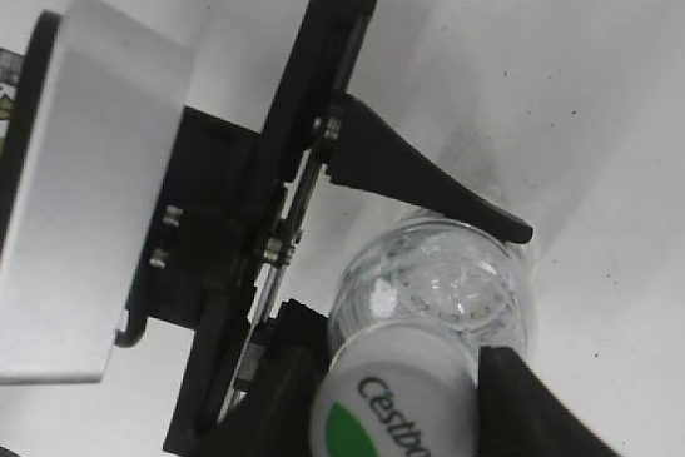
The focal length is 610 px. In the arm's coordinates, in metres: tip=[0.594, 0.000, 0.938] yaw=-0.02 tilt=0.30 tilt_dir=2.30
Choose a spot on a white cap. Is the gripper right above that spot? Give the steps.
White cap: at (395, 422)
Where the gripper would land: (397, 395)
Gap right in the picture ≈ 0.003 m
Gap up in the picture ≈ 0.003 m
Picture right, in the arm's axes = (cos(yaw), sin(yaw)) = (cos(-0.02), sin(-0.02)) = (1.000, -0.020)
Picture up, in the arm's axes = (-sin(yaw), cos(yaw)) = (0.020, 1.000)
Move = gap right * picture right + gap up * picture up = 0.003 * (1.000, -0.020) + 0.003 * (0.020, 1.000) = (0.003, 0.003) m
Target = tip + move = (0.594, 0.000) + (0.003, 0.003) = (0.597, 0.003) m
Length of the move = sqrt(0.003^2 + 0.003^2) = 0.004 m
Lined up (within 0.02 m)? 0.004 < 0.02, so yes
